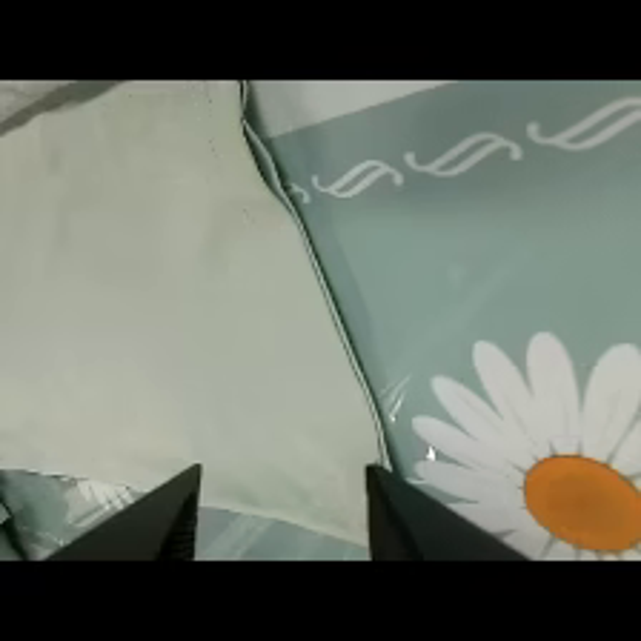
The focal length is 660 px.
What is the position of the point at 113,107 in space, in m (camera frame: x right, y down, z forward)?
(-0.066, -0.100, 0.263)

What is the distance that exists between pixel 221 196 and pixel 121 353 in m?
0.133

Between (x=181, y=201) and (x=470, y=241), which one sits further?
(x=181, y=201)

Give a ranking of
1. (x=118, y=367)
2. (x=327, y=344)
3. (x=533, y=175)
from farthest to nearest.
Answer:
1. (x=118, y=367)
2. (x=327, y=344)
3. (x=533, y=175)

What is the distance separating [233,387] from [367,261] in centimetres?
10.5

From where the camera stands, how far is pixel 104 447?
40.1 centimetres

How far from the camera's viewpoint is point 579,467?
0.203 m

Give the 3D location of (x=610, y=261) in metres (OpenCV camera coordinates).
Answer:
(0.086, -0.025, 0.171)

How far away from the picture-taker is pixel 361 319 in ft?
0.752

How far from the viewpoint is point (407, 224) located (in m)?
0.200

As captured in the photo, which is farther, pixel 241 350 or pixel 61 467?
pixel 61 467

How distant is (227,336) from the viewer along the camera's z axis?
282mm

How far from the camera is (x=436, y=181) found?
0.188 m

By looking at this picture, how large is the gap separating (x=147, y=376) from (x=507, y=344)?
0.648 ft

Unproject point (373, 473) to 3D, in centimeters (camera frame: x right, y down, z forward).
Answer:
(2.7, 3.4, 18.9)

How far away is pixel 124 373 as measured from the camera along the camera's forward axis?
353 millimetres

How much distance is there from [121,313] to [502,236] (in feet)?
0.674

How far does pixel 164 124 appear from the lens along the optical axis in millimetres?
249

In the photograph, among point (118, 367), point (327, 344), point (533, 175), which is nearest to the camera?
point (533, 175)

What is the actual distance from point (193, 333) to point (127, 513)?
0.153 meters

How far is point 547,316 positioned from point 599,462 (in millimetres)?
49

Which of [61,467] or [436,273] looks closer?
[436,273]

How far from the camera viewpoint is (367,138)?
0.641 feet
